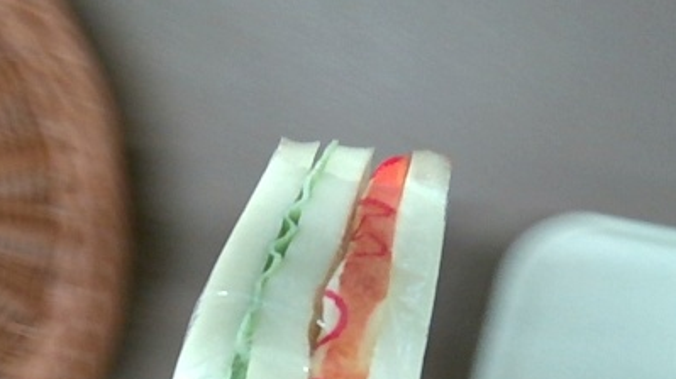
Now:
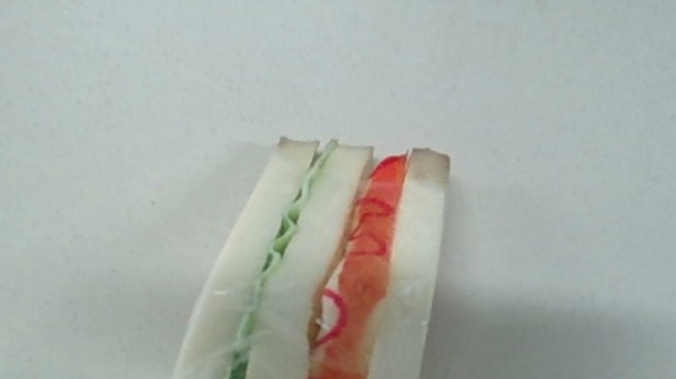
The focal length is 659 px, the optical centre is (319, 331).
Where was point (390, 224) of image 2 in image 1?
moved
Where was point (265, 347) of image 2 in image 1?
moved
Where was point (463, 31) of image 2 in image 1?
out of view
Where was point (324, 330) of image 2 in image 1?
moved
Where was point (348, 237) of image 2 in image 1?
moved
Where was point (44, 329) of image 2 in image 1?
out of view
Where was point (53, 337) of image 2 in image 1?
out of view
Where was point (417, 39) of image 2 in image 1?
out of view
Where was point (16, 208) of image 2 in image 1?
out of view
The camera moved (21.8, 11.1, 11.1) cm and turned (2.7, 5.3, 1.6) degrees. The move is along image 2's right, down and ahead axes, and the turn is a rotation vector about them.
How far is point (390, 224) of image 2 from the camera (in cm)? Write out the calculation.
In image 1: it moved, so can't triangulate
Depth ~ 16.1 cm
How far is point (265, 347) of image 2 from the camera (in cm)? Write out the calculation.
In image 1: it moved, so can't triangulate
Depth ~ 12.8 cm
